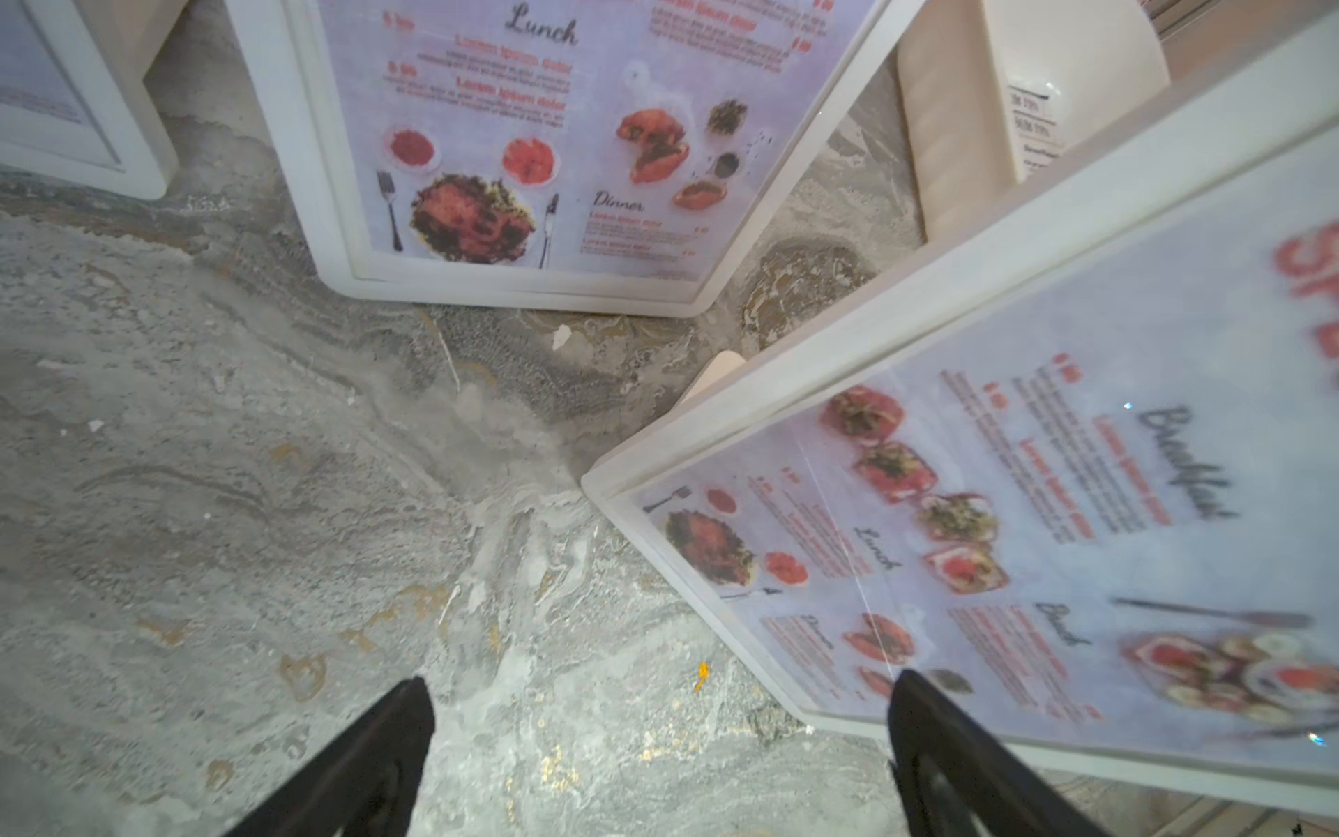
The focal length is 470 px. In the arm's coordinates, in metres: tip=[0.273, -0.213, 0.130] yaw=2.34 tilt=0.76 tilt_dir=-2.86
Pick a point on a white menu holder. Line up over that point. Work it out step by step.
White menu holder: pixel (1192, 144)
Spot straight below the gripper: (546, 603)
Gap right in the picture ≈ 0.052 m
Gap up in the picture ≈ 0.083 m
Picture right, in the arm's axes = (cos(yaw), sin(yaw)) = (cos(2.34), sin(2.34)) = (-0.696, 0.718)
Picture up, in the arm's axes = (-sin(yaw), cos(yaw)) = (-0.718, -0.696)
Move = gap right * picture right + gap up * picture up = 0.052 * (-0.696, 0.718) + 0.083 * (-0.718, -0.696) = (-0.096, -0.020) m
New position = tip + move = (0.273, -0.213) + (-0.096, -0.020) = (0.177, -0.233) m
Length of the move = sqrt((-0.096)^2 + (-0.020)^2) = 0.098 m
Lined up before moving (within 0.02 m)? 0.098 >= 0.02, so no
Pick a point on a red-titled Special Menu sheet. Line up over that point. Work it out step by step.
Red-titled Special Menu sheet: pixel (1043, 518)
Spot straight below the gripper: (546, 603)
Gap right in the picture ≈ 0.088 m
Gap up in the picture ≈ 0.033 m
Picture right, in the arm's axes = (cos(yaw), sin(yaw)) = (cos(2.34), sin(2.34)) = (-0.696, 0.718)
Picture up, in the arm's axes = (-sin(yaw), cos(yaw)) = (-0.718, -0.696)
Move = gap right * picture right + gap up * picture up = 0.088 * (-0.696, 0.718) + 0.033 * (-0.718, -0.696) = (-0.085, 0.040) m
New position = tip + move = (0.273, -0.213) + (-0.085, 0.040) = (0.188, -0.173) m
Length of the move = sqrt((-0.085)^2 + 0.040^2) = 0.094 m
Lined up before moving (within 0.02 m)? 0.094 >= 0.02, so no
